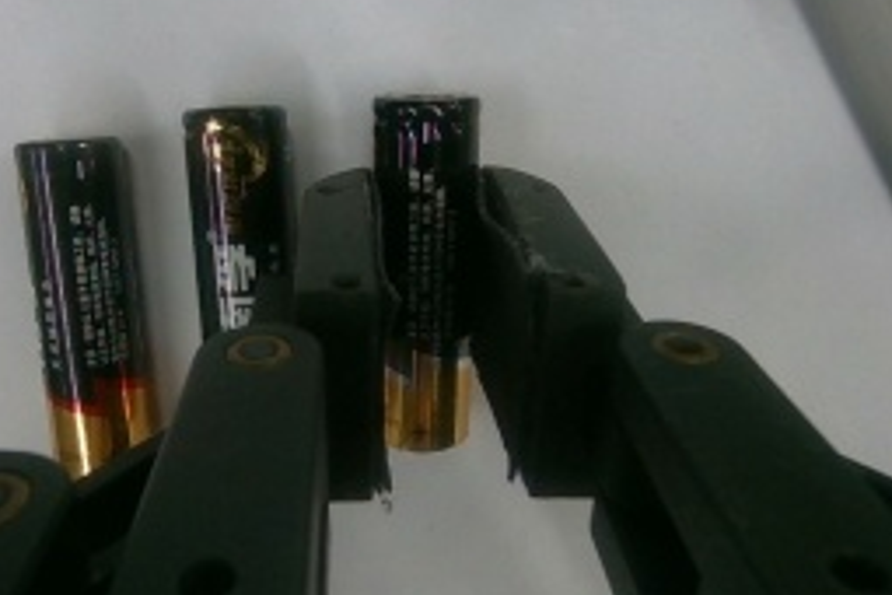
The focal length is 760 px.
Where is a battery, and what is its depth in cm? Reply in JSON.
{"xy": [75, 173], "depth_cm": 10.2}
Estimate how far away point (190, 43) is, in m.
0.110
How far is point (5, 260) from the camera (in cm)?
11.7
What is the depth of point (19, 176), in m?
0.103
